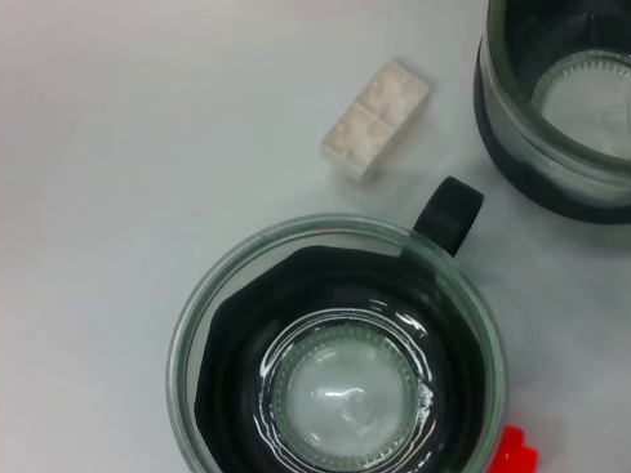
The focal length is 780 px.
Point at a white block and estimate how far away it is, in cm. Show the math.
Location: (373, 120)
Opposite edges: (340, 165), (414, 75)
Size in the image = √((414 − 340)² + (165 − 75)²) = 117 px
Real size ≈ 3.6 cm
Distance from the camera = focal length × real size / size in the image = 780 × 3.6 / 117 = 24.0 cm
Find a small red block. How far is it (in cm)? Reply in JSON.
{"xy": [514, 458], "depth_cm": 20.6}
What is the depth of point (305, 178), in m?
0.23
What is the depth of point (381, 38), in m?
0.24
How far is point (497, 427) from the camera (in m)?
0.18
